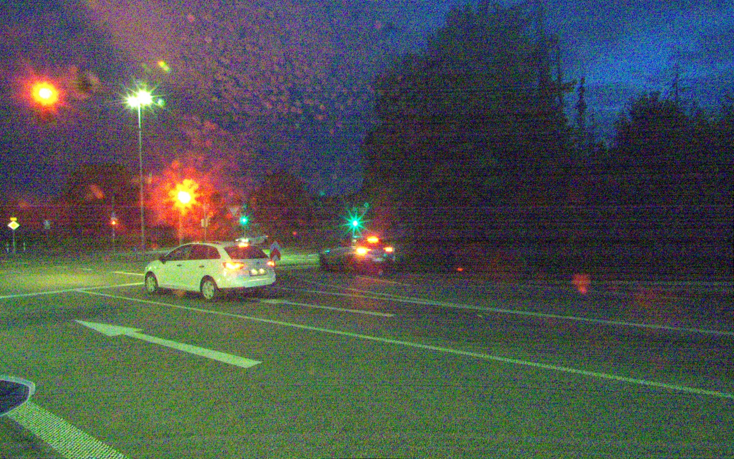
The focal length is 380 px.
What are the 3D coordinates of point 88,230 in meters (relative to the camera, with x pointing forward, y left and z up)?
(49.71, 36.92, 0.80)

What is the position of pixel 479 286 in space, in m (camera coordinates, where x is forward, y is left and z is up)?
(12.30, -3.68, -1.57)

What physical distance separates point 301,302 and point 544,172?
12.5 meters

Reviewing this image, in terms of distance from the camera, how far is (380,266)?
50.5 feet

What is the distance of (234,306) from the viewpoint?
845 cm

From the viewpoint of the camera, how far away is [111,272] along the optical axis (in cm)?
1657

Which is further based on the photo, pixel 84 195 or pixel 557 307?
pixel 84 195

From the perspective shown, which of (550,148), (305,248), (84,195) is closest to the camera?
(550,148)

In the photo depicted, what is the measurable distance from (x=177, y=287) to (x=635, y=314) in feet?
35.0

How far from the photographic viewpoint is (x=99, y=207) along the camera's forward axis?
168ft

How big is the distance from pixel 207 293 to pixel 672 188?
56.0 feet

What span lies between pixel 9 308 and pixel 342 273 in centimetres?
1077

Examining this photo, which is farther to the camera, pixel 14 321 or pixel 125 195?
pixel 125 195

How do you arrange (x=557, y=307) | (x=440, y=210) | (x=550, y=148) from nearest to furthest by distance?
1. (x=557, y=307)
2. (x=550, y=148)
3. (x=440, y=210)

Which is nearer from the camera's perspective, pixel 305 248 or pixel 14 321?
pixel 14 321

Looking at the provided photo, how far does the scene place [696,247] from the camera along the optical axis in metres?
13.5

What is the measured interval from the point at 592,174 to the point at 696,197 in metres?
3.70

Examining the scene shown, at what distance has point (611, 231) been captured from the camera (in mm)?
15209

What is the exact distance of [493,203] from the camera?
714 inches

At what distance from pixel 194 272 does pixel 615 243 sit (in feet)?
54.0

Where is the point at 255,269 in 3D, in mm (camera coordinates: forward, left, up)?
(9199, 2739, -769)

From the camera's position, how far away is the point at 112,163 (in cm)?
5214

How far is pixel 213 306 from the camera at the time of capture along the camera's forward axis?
329 inches
